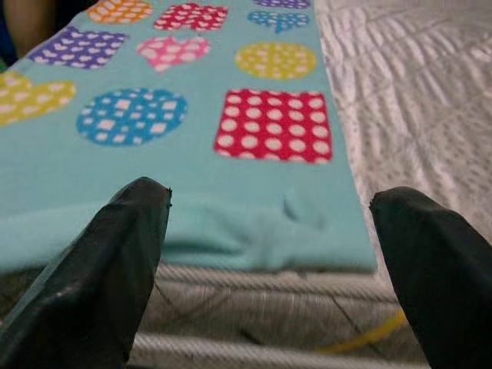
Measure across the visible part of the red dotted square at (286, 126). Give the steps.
Real size ≈ 13.4 cm
Edges: (220, 124), (329, 128)
Size in the image = sqrt((329 - 220)^2 + (128 - 124)^2) = 109 px
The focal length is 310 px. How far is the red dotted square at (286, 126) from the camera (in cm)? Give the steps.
Depth = focal length * real size / size in the image = 310 * 13.4 / 109 = 38.1 cm
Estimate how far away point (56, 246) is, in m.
0.24
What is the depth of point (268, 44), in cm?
54.8
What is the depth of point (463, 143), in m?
0.38
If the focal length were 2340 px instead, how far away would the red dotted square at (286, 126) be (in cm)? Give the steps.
Depth = focal length * real size / size in the image = 2340 * 13.4 / 109 = 287.7 cm
